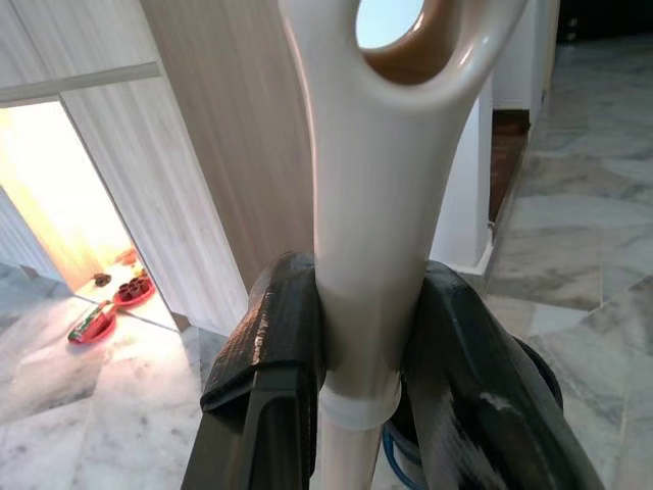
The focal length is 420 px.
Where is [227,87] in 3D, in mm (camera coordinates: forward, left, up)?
(899, 221, 333)

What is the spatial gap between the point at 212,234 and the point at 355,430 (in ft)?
2.902

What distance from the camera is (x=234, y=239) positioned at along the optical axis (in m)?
0.966

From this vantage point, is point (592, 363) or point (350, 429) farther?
point (592, 363)

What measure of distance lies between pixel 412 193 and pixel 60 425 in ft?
4.622

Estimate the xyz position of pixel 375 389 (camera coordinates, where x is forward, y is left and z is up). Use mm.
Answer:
(95, -11, -34)

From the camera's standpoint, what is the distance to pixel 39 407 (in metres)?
1.212

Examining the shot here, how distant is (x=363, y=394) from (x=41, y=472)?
1292 mm

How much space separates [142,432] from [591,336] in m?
1.157

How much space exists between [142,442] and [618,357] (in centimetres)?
116.5

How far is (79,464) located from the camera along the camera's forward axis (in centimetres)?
101.9

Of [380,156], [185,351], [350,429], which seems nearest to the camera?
[380,156]

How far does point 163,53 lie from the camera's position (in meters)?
0.771

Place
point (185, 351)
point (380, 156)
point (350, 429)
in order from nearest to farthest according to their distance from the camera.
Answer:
point (380, 156) < point (350, 429) < point (185, 351)

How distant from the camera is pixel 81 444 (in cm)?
106.9

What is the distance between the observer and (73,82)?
908 mm

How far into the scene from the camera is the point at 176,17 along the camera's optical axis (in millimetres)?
787

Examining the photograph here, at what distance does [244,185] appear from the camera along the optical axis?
3.193 ft

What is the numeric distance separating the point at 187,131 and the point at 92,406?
85.7 cm

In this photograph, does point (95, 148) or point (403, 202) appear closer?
point (403, 202)

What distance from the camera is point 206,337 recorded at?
131.3 cm

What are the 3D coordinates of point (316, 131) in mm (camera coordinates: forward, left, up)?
(63, 2, 17)

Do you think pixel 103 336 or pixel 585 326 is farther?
pixel 103 336
